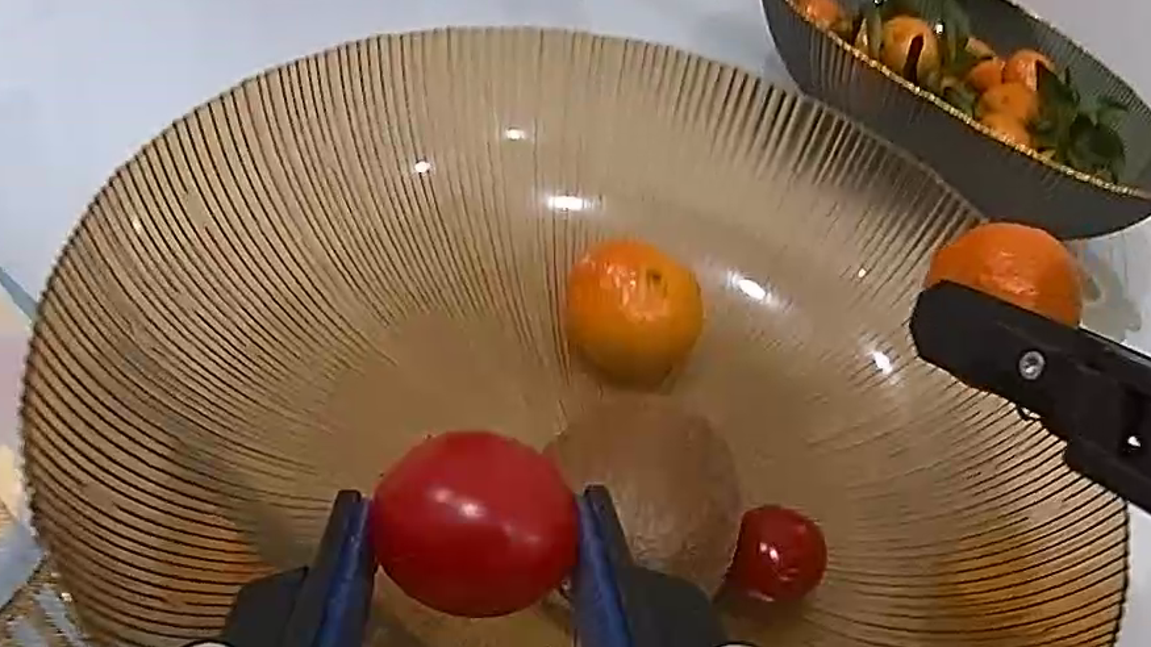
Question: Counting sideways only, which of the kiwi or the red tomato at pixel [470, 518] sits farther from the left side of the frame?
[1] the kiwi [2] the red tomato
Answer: 1

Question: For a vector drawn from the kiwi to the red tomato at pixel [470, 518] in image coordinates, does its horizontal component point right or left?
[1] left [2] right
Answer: 1

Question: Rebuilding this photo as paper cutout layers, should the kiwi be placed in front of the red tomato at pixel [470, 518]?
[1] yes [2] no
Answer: 2

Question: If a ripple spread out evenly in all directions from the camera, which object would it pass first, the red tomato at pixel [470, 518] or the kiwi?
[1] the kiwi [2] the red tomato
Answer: 2

